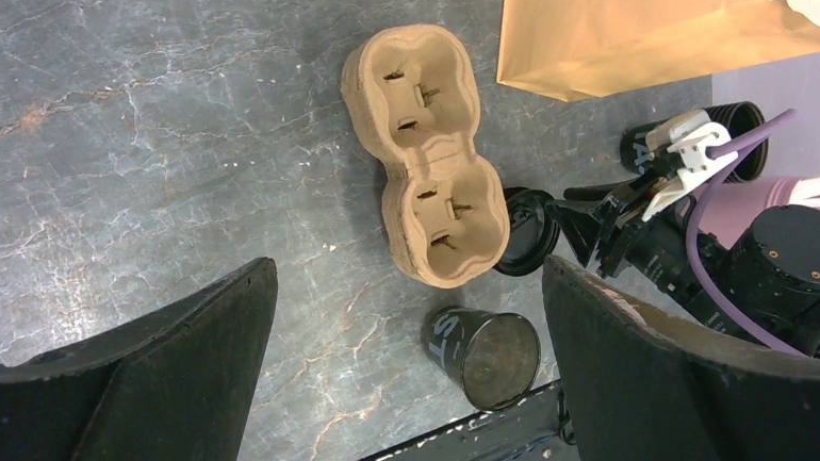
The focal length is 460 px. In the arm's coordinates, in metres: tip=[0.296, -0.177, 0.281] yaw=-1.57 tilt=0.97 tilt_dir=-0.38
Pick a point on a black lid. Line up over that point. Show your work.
Black lid: pixel (533, 226)
Where the gripper would land: (255, 227)
Gap right in the picture ≈ 0.282 m
Gap up in the picture ≈ -0.006 m
Picture right, in the arm's axes = (cos(yaw), sin(yaw)) = (cos(-1.57), sin(-1.57)) = (0.001, -1.000)
Picture up, in the arm's axes = (-sin(yaw), cos(yaw)) = (1.000, 0.001)
Move = gap right × picture right + gap up × picture up = 0.282 × (0.001, -1.000) + (-0.006) × (1.000, 0.001) = (-0.006, -0.282) m
New position = tip + move = (0.296, -0.177) + (-0.006, -0.282) = (0.290, -0.459) m
Length of the move = √((-0.006)² + (-0.282)²) = 0.282 m
Lined up already (within 0.02 m)? 0.282 ≥ 0.02, so no
